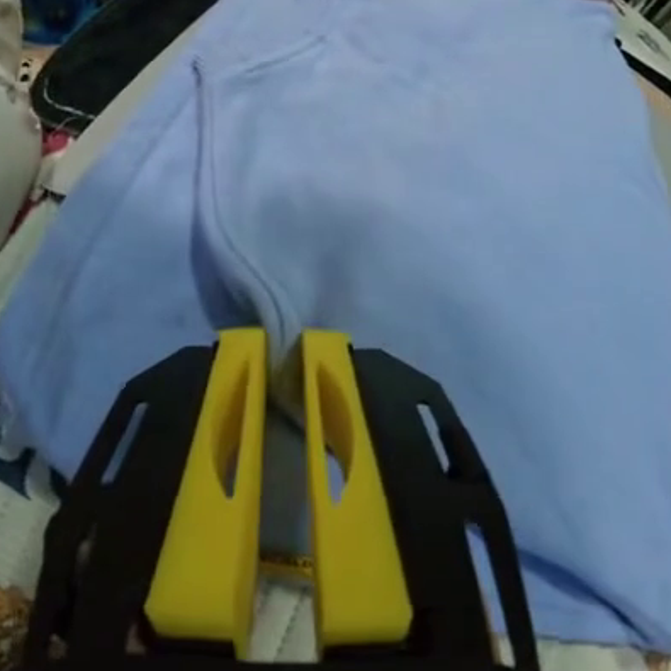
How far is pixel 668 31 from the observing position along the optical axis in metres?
2.507

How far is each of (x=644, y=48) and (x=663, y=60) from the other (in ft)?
0.257

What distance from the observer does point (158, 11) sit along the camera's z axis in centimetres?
40.6

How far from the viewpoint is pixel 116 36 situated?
380 mm

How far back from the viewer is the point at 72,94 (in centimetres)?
34.3

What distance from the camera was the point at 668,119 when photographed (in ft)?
2.186

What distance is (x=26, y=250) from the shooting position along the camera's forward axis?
27.6 cm

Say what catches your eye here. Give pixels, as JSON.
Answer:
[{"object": "shirt", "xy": [440, 197]}]

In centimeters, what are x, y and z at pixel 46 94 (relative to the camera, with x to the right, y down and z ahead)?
(-24.3, -21.0, 33.8)

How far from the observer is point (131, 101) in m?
0.342

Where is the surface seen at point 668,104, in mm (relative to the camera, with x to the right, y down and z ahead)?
(606, -410, 703)

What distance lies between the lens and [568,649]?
0.284 m
